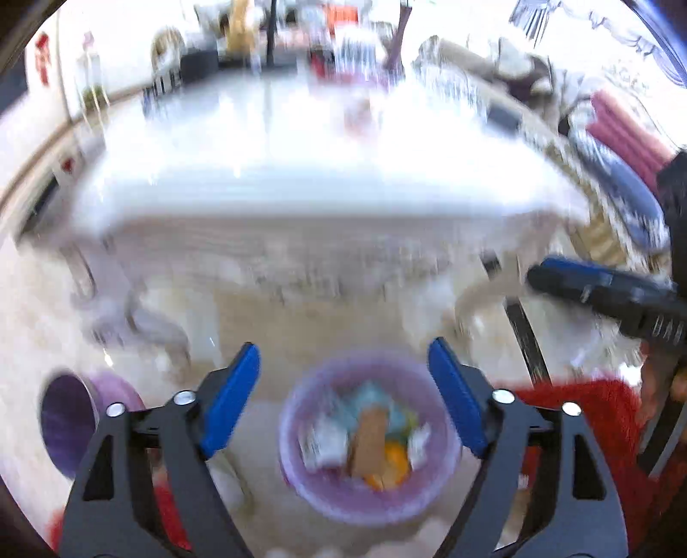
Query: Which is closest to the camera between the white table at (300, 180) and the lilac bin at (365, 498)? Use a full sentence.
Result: Of the two, the white table at (300, 180) and the lilac bin at (365, 498), the one nearest the camera is the white table.
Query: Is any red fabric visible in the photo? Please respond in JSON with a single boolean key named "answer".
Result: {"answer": true}
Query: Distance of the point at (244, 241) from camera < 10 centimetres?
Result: No.
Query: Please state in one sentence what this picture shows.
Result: The picture shows a blurry indoor view of a glossy white table with a round purple container of assorted items on the floor in front of it, seen past the dark jaws of a gripper.
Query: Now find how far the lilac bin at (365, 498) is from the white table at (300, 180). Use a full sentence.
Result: In the real scene, the white table at (300, 180) and the lilac bin at (365, 498) are separated by 40.3 centimetres, point to point.
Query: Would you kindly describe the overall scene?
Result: A cluttered room is seen from a camera mounted on a gripper, whose black jaws with blue pads extend in from the bottom of the view. A shiny white table with various items towards its far side occupies the upper part, with folded or piled fabrics to its right. On the pale floor below are a round purple container holding mixed items, another purple container lying to the left, and some red fabric, while a second dark device is held by a hand at the right.
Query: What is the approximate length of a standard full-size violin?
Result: About 60 centimetres
